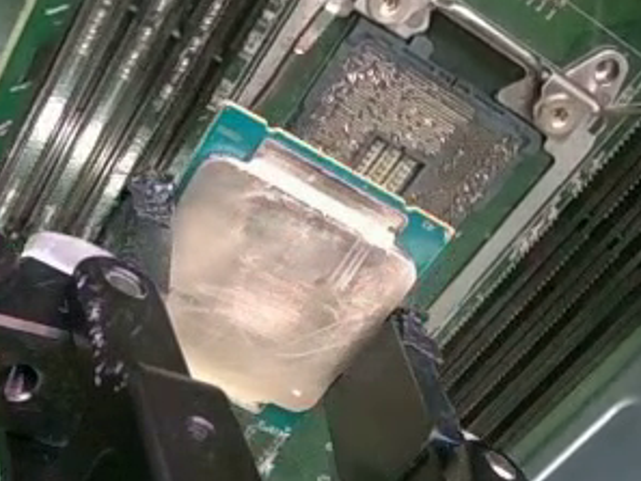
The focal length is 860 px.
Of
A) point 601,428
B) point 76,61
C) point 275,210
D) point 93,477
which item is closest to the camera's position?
point 93,477

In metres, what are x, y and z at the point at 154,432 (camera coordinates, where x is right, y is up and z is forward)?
(-0.016, -0.019, 0.081)

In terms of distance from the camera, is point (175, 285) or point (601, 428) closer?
point (175, 285)

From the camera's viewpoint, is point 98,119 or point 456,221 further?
point 456,221

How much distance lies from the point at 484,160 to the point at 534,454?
94 mm

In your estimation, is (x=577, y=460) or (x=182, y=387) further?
(x=577, y=460)

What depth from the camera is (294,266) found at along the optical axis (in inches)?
5.68

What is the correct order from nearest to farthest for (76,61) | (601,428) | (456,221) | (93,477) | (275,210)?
(93,477) < (275,210) < (76,61) < (456,221) < (601,428)

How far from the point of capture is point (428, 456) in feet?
0.409

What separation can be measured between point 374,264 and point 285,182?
2.1 centimetres

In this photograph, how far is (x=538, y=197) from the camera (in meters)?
0.212

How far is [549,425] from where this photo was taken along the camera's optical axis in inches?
9.68

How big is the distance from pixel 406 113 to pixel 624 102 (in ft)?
0.161

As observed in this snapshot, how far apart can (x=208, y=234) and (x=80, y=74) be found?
6.6 centimetres

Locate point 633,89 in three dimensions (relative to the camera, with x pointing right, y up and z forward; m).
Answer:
(0.068, 0.033, 0.204)

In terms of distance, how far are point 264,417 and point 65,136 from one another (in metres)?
0.079

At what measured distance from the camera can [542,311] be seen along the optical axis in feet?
0.742

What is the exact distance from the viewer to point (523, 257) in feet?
0.723

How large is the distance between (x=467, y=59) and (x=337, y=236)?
71 mm

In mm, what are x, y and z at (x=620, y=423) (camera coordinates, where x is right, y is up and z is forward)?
(79, -49, 235)

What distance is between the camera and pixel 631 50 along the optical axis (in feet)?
0.657

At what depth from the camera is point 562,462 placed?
24.5 centimetres

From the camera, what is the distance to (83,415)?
0.312ft
